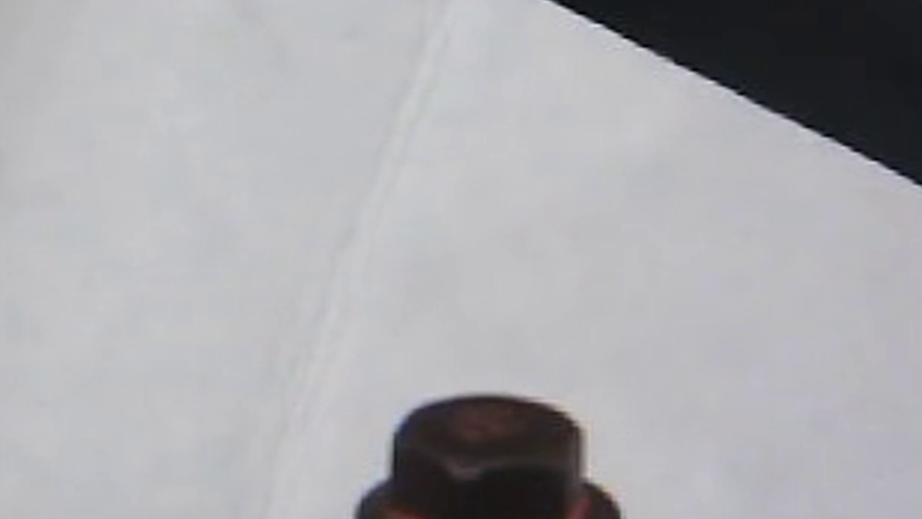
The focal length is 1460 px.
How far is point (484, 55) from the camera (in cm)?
41.7
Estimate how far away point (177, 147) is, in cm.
37.5
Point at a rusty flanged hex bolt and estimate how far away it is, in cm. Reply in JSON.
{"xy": [487, 466], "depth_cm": 10.8}
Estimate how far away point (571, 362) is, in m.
0.392
